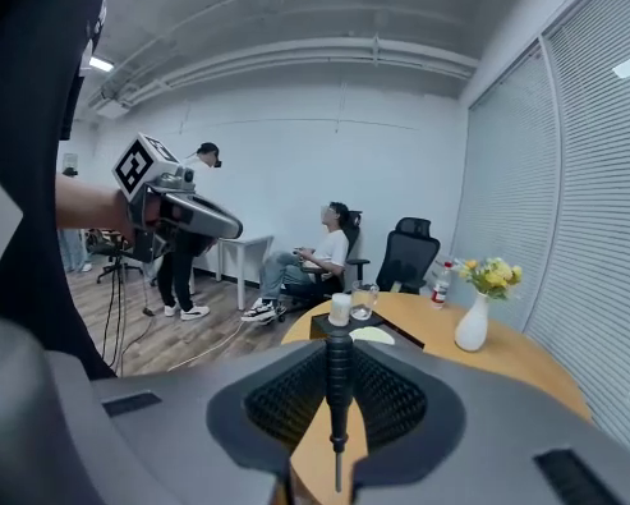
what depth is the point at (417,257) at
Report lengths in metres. 1.503
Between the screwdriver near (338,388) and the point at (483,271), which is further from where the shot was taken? point at (483,271)
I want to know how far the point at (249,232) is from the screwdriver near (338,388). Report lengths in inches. 92.8
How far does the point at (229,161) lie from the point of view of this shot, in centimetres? 232.0
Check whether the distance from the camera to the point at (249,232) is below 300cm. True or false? True.
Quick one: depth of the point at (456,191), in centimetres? 161.4
